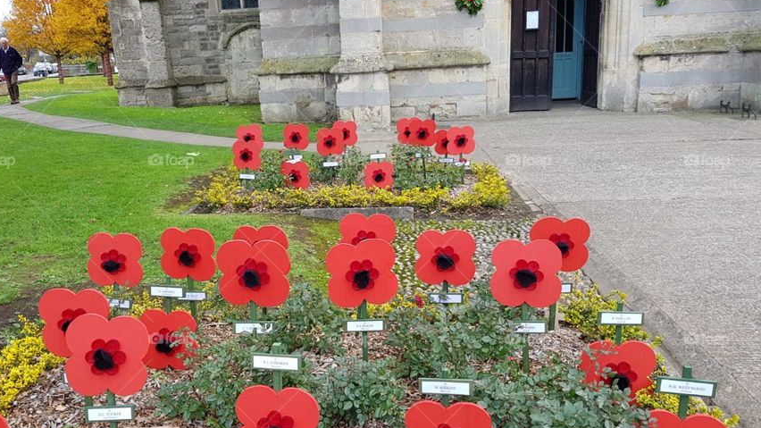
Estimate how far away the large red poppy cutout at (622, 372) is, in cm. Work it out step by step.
Opposite edges: (579, 365), (656, 365)
Real size: about 36.1 cm
Apparent size = 656 - 579 = 77 px
Focal length: about 620 px
Distance from the camera = focal length * real size / apparent size = 620 * 36.1 / 77 = 290.7 cm
